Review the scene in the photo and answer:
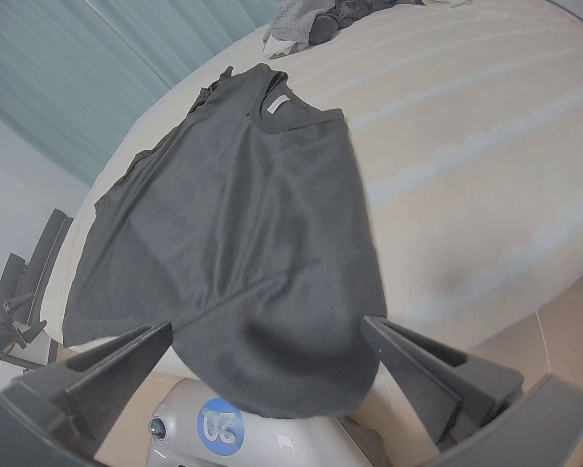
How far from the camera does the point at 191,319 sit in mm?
141

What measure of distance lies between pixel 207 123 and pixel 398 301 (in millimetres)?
358

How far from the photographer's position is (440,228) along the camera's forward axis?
0.349 ft

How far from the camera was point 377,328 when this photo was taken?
3.40 inches

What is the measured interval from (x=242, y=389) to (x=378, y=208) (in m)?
0.148

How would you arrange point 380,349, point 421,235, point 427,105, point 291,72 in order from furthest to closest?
1. point 291,72
2. point 427,105
3. point 421,235
4. point 380,349

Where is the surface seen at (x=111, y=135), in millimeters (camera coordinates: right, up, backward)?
(-1677, 923, -1332)

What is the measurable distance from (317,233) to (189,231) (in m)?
0.132

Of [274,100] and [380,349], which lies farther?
[274,100]

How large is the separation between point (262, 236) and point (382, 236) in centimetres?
8.0

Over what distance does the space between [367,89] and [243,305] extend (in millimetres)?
237

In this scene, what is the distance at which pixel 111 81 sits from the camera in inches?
37.75

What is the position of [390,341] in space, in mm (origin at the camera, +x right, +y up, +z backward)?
(41, -43, -75)

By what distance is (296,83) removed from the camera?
254 millimetres

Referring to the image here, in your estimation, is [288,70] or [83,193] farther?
[83,193]

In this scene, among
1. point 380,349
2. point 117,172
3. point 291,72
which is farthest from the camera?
point 117,172

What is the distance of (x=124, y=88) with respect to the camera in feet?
3.432

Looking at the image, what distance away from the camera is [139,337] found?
62 mm

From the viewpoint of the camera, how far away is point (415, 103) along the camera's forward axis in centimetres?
15.1

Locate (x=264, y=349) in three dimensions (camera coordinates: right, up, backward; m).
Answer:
(-0.015, -0.071, -0.116)

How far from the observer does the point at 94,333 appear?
0.197 m

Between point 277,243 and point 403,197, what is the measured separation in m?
0.088

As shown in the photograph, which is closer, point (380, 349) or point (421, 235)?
point (380, 349)
